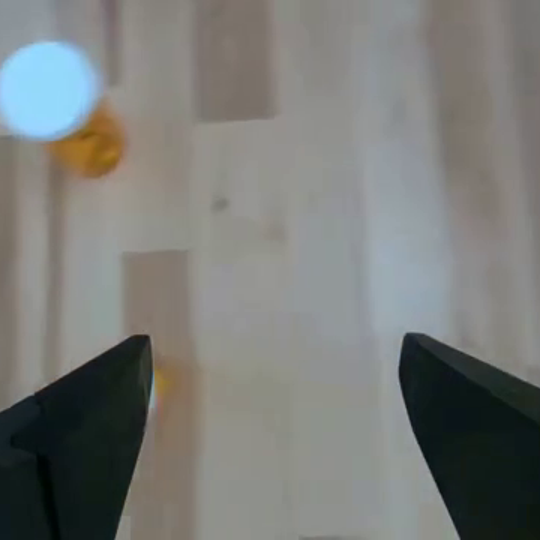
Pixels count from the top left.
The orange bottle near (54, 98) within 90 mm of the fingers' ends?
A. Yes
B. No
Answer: B. No
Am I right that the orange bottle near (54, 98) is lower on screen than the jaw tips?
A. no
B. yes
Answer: A. no
